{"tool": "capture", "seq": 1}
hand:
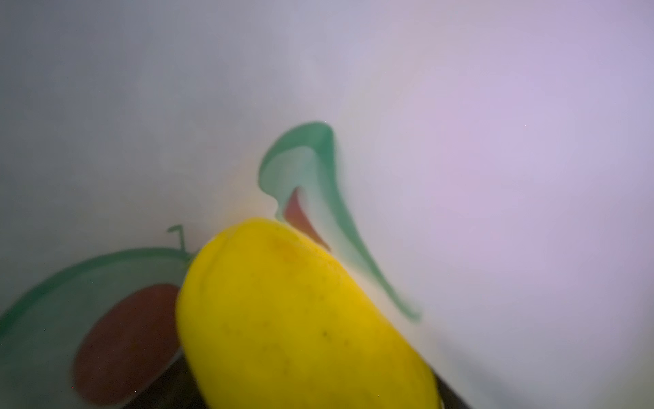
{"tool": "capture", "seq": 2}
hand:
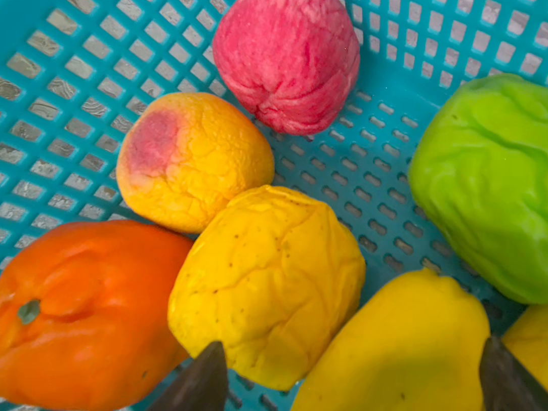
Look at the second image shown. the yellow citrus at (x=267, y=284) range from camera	11.6 centimeters
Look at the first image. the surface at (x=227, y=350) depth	7.0 centimeters
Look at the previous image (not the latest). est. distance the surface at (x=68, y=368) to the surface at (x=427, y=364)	10.8 centimeters
